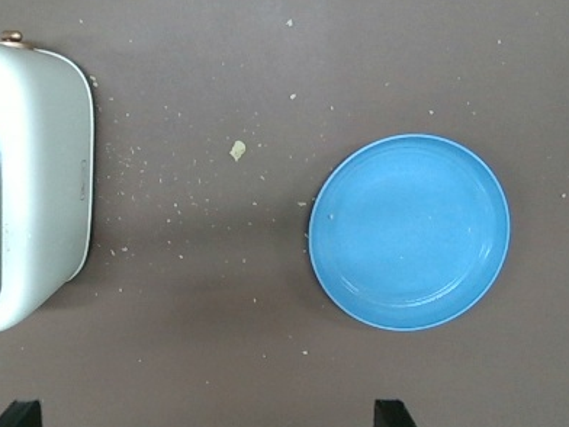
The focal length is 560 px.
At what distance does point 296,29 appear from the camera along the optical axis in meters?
0.535

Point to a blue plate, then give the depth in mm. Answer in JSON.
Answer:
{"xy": [410, 231], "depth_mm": 580}

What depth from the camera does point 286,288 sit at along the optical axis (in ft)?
1.927

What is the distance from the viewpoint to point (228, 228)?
571mm

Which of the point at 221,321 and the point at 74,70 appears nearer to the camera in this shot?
the point at 74,70

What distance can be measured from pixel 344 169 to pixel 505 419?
1.090 ft

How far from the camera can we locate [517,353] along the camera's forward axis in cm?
61.8

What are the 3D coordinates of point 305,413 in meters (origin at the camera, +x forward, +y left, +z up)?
(0.617, -0.022, -0.216)

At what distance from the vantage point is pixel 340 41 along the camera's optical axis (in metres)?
0.541

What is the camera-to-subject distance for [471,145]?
1.871 ft

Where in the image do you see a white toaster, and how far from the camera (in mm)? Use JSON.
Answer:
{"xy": [45, 150], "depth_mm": 408}

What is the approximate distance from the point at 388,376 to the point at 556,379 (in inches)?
7.15

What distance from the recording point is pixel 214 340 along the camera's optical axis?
59.4cm

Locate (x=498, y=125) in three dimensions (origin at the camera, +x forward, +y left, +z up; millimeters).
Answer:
(568, -211, 87)

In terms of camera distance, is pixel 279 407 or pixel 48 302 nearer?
pixel 48 302

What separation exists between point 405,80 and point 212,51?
18.9 cm

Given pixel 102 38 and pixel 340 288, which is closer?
pixel 102 38

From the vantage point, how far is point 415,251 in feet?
1.918

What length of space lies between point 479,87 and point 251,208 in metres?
0.253
